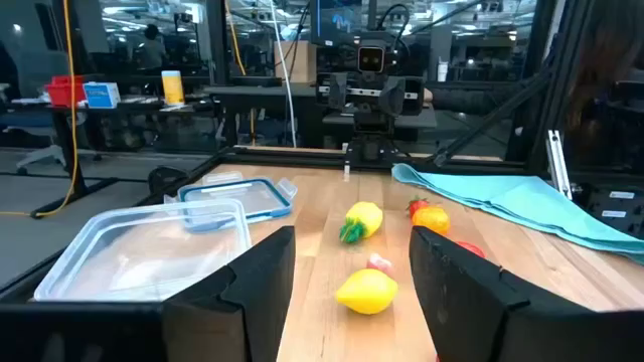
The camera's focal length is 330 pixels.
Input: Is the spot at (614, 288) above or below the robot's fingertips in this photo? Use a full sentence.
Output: The spot at (614, 288) appears below the robot's fingertips in the photo.
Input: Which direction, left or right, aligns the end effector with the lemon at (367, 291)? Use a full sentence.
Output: To reach the lemon at (367, 291), the hand has to go right.
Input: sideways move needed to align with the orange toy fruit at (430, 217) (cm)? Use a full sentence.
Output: In the left-right direction, the orange toy fruit at (430, 217) is displaced from the claw by 13.9 cm to the right.
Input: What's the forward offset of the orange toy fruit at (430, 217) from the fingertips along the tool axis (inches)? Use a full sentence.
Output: The fingertips would come level with the orange toy fruit at (430, 217) after a forward move of 12.9 in.
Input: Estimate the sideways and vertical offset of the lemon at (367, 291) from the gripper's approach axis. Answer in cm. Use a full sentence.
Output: In the tool frame, pointing the fingers straight at the lemon at (367, 291) calls for a shift of 3.1 cm to the right and 14.9 cm down.
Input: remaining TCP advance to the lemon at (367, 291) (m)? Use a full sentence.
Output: The remaining forward travel before the fingers are even with the lemon at (367, 291) is 0.164 m.
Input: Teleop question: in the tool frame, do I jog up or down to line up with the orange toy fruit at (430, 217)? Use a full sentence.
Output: In the gripper's frame, pointing straight at the orange toy fruit at (430, 217) requires the gripper to move down.
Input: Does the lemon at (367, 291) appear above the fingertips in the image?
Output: No.
